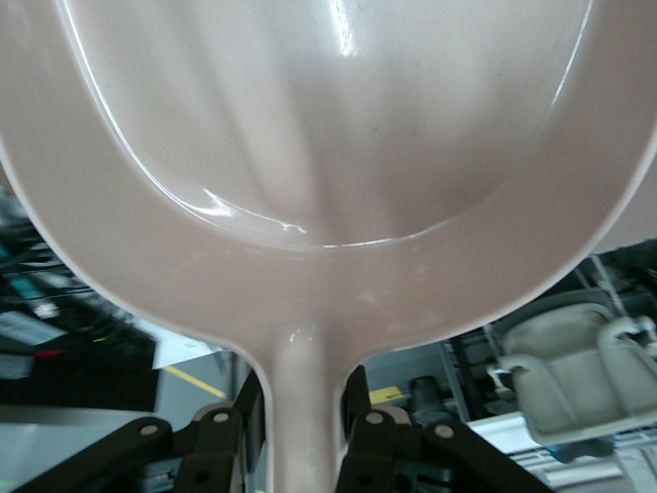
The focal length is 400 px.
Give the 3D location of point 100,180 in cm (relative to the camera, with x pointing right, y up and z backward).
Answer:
(-9.4, 2.9, -15.9)

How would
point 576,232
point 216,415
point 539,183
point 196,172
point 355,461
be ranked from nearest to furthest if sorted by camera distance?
1. point 355,461
2. point 216,415
3. point 576,232
4. point 539,183
5. point 196,172

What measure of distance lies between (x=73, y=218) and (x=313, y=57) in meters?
0.113

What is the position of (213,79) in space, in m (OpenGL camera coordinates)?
(-0.051, 0.073, -0.169)

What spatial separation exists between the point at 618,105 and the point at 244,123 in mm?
144

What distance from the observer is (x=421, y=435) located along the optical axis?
112 millimetres

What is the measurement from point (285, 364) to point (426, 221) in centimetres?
9.2

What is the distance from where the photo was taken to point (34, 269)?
1.490 feet

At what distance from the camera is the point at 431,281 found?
0.167 meters

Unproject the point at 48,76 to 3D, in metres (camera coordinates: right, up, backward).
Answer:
(-0.106, 0.065, -0.148)

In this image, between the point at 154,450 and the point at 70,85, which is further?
the point at 70,85

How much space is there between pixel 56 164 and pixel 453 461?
0.163 meters

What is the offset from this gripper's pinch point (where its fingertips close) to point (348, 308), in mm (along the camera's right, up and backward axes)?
(17, 38, -2)

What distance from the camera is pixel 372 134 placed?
6.96 inches

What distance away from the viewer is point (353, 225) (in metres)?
0.190

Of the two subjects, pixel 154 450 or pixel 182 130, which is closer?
pixel 154 450

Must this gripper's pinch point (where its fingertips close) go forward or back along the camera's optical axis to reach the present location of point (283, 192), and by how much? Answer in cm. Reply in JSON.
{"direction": "forward", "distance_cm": 2.3}

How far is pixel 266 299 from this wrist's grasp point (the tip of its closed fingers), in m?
0.045

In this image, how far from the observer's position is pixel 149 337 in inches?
26.02

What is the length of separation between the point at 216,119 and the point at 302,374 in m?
0.115

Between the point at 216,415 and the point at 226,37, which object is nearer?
the point at 216,415

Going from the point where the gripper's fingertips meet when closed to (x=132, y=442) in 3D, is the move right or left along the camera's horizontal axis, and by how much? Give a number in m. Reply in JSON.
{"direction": "left", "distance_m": 0.042}

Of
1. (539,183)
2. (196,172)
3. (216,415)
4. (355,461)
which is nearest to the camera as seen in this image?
(355,461)

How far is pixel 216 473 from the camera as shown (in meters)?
0.086

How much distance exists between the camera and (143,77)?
168mm

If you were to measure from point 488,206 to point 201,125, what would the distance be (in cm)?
13.2

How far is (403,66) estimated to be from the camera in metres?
0.165
